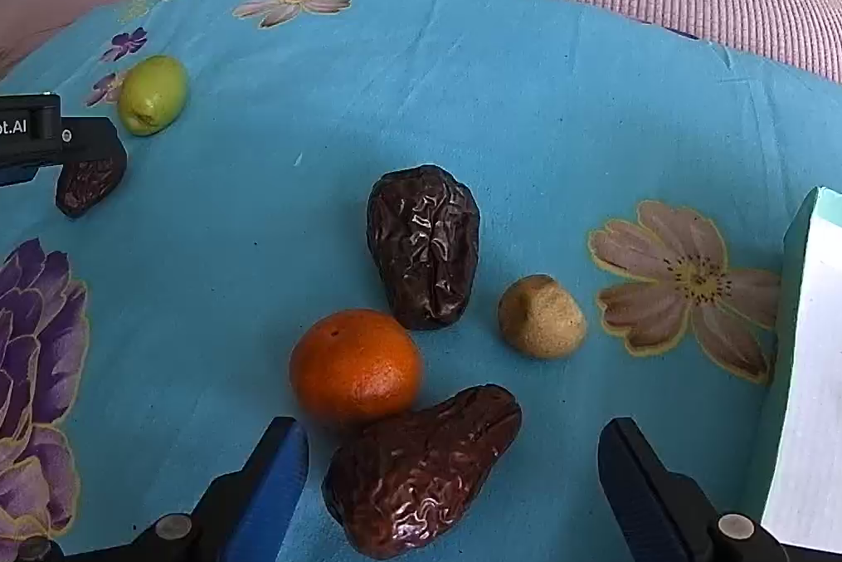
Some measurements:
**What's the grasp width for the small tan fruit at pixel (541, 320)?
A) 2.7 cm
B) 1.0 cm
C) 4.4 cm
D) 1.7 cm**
A

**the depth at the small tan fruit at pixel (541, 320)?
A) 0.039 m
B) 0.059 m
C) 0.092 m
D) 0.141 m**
D

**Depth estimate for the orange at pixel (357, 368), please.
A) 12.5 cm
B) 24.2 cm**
A

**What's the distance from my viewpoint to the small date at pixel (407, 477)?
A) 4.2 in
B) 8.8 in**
A

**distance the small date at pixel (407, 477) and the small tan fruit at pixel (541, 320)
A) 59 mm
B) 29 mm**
A

